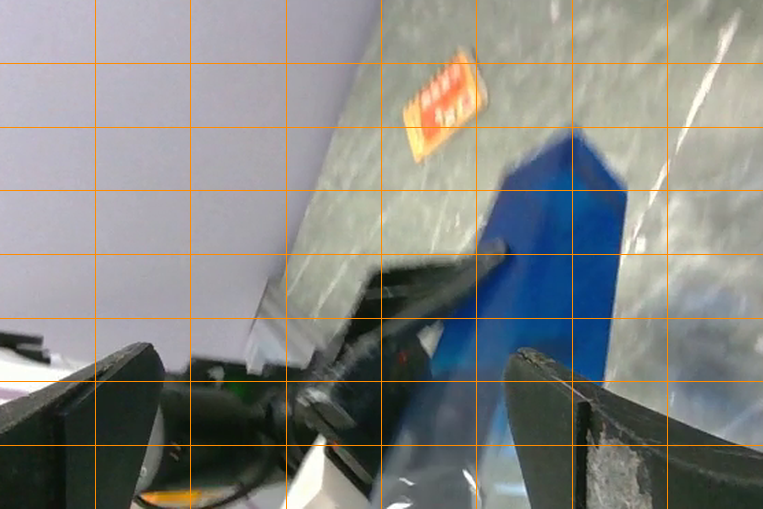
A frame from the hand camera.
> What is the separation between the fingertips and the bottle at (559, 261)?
approx. 177 mm
